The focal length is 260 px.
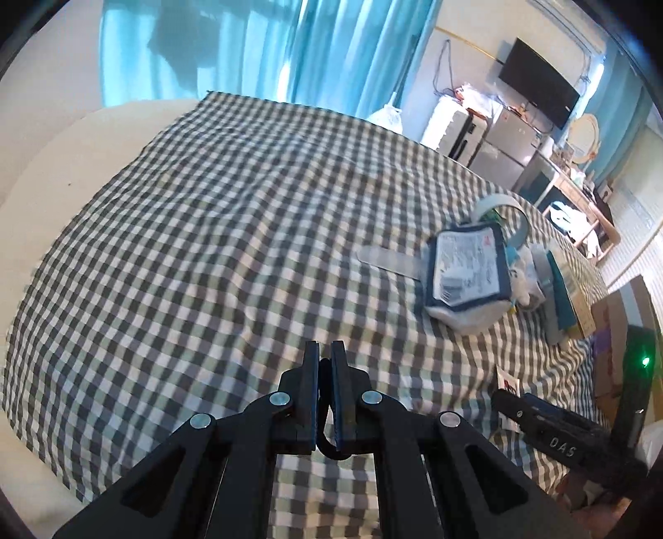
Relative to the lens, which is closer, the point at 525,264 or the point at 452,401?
the point at 452,401

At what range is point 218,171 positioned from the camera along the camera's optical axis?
0.260 meters

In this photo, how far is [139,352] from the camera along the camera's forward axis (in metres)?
0.147

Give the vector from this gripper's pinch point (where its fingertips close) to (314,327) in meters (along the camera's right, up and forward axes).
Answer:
(-0.005, 0.003, 0.057)

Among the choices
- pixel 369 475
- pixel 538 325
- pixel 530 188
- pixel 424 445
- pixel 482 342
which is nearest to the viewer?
pixel 424 445

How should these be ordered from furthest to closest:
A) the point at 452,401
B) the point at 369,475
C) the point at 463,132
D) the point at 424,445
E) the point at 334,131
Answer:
the point at 463,132, the point at 334,131, the point at 452,401, the point at 369,475, the point at 424,445

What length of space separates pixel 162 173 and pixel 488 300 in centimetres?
36.3

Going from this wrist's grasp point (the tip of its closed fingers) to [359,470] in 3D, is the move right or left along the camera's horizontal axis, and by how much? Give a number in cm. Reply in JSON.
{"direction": "right", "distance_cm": 2.5}

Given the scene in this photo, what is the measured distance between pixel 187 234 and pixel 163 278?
0.050 metres

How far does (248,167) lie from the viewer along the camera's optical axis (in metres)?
0.269

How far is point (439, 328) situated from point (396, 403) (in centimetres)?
15.6

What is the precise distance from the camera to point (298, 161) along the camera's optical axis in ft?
0.930

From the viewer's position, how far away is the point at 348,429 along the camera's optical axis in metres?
0.067

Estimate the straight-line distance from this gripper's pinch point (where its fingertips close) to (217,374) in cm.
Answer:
7.5

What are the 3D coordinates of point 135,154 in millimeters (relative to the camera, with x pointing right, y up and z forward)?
(-260, 181, 251)

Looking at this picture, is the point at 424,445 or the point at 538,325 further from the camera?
the point at 538,325

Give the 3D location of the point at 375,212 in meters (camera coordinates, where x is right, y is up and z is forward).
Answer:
(0.061, 0.080, 0.274)

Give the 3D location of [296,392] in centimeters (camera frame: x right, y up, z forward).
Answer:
(-0.9, -3.8, 8.5)

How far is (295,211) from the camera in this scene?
0.808 ft

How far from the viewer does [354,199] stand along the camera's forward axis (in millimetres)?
278

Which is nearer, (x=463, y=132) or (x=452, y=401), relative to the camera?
(x=452, y=401)

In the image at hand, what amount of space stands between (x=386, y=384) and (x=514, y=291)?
0.593 feet

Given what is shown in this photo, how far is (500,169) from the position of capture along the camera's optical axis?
127.5 centimetres

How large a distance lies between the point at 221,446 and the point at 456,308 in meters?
0.199

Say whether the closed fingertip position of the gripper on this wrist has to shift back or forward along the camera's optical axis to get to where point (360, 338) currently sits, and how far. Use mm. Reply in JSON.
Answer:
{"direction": "forward", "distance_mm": 61}

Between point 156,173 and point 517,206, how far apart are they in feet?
1.430

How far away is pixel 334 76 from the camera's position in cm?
143.1
